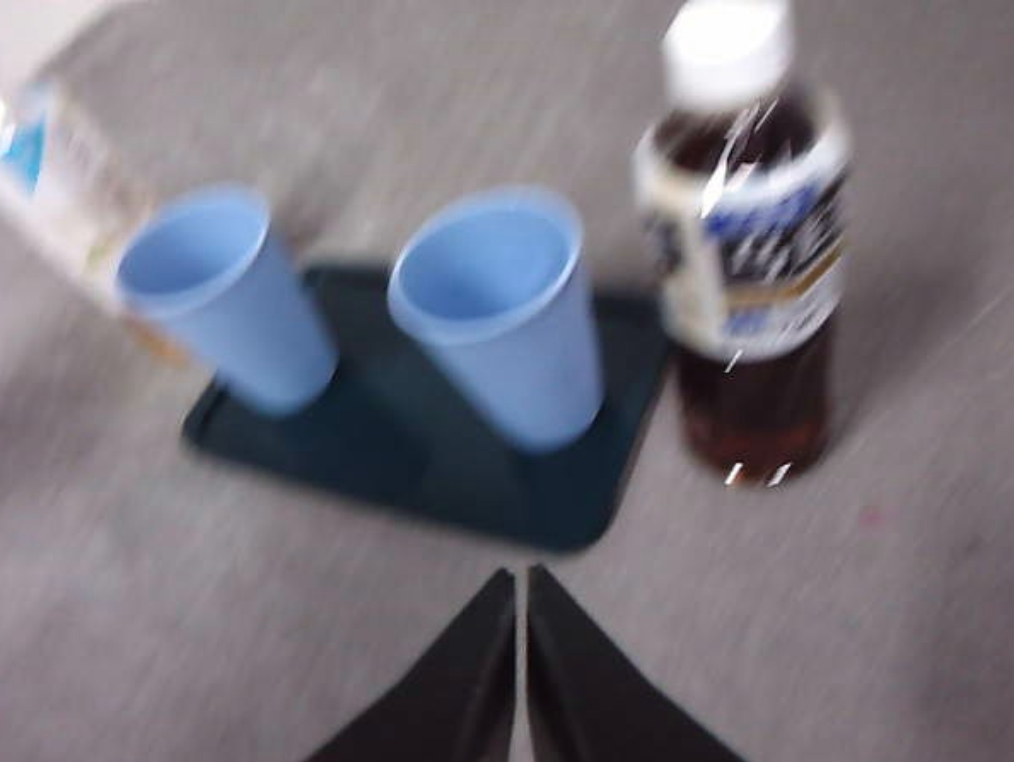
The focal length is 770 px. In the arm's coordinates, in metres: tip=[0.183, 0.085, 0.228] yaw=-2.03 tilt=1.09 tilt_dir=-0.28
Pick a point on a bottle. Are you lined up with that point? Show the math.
Bottle: pixel (740, 169)
Spot straight below the gripper: below the picture
Offset right in the picture ≈ 0.055 m
Offset up in the picture ≈ 0.135 m
Picture right, in the arm's axes = (cos(yaw), sin(yaw)) = (cos(-2.03), sin(-2.03)) = (-0.443, -0.896)
Picture up, in the arm's axes = (-sin(yaw), cos(yaw)) = (0.896, -0.443)
Move = offset right × picture right + offset up × picture up = 0.055 × (-0.443, -0.896) + 0.135 × (0.896, -0.443) = (0.097, -0.109) m
Target = tip + move = (0.183, 0.085) + (0.097, -0.109) = (0.280, -0.024) m
Distance to move = √(0.097² + (-0.109)²) = 0.146 m
Lined up (within 0.02 m)? 0.146 ≥ 0.02, so no
